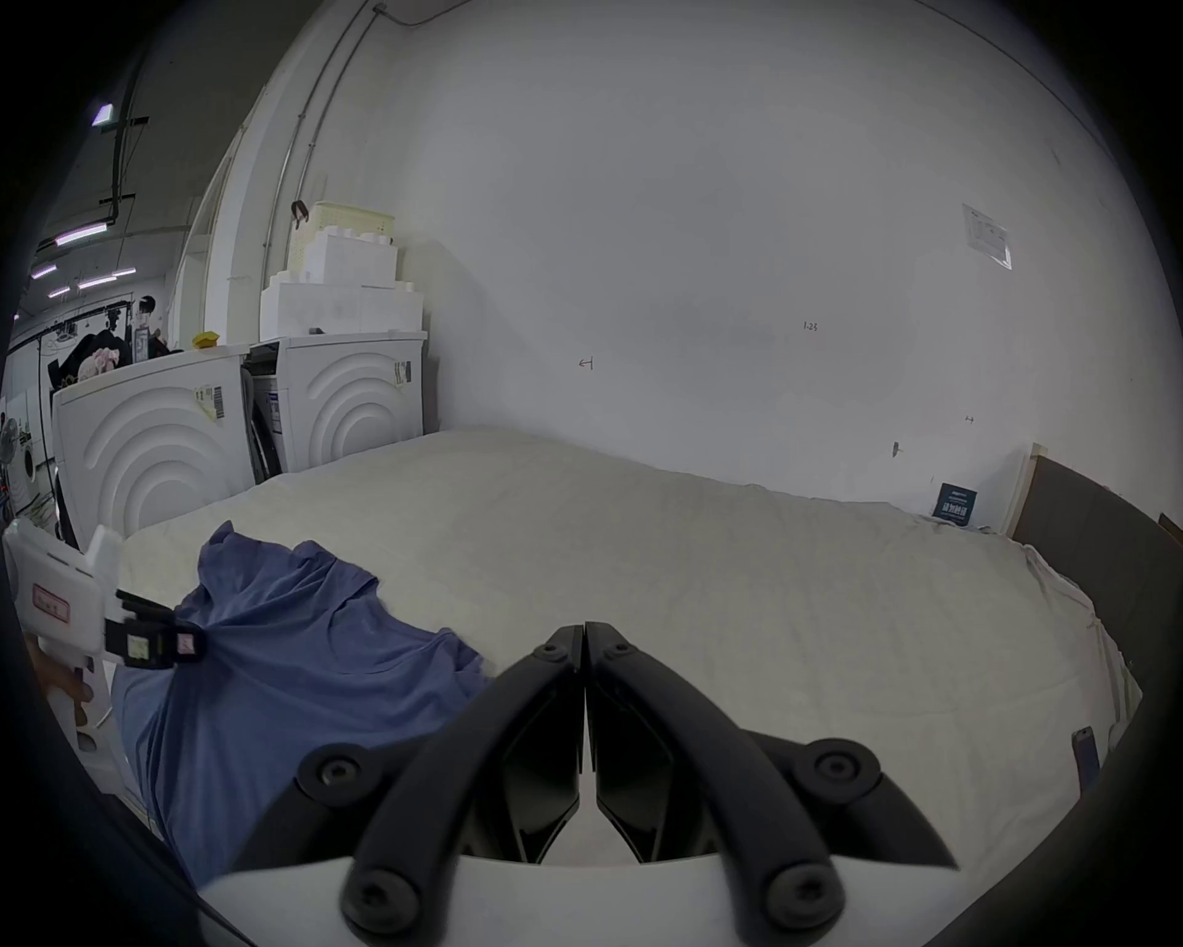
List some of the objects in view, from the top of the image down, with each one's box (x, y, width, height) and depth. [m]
1. white foam block: [303, 227, 94, 60], 0.724 m
2. white foam block: [259, 282, 164, 58], 1.055 m
3. white washing machine: [249, 331, 178, 142], 0.797 m

